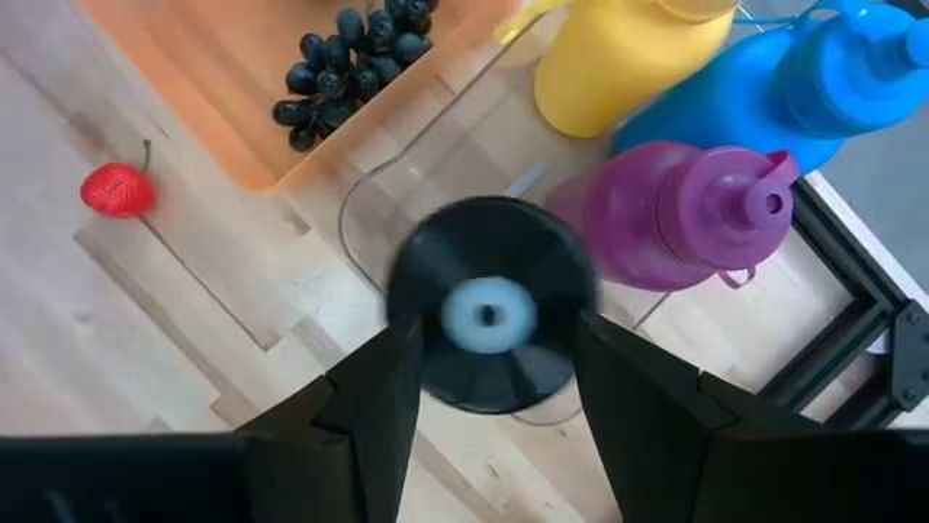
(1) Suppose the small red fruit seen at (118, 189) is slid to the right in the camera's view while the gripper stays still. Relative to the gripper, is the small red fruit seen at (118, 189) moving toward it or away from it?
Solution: Toward it
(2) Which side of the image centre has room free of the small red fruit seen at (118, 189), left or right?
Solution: Right
